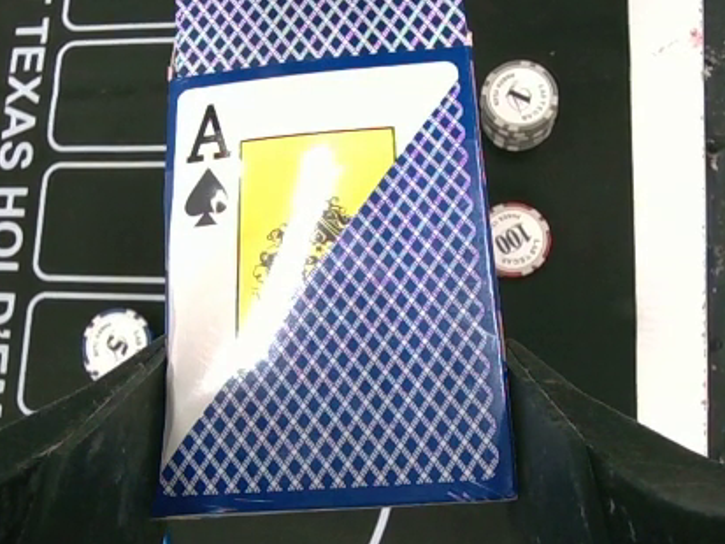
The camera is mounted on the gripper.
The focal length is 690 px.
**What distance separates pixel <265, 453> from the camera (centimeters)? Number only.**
11.9

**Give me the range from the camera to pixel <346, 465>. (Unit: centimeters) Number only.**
11.8

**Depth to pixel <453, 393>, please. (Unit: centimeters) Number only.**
11.8

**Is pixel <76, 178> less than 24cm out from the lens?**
No

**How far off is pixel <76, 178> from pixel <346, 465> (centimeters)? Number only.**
35.2

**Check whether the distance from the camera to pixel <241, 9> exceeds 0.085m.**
Yes

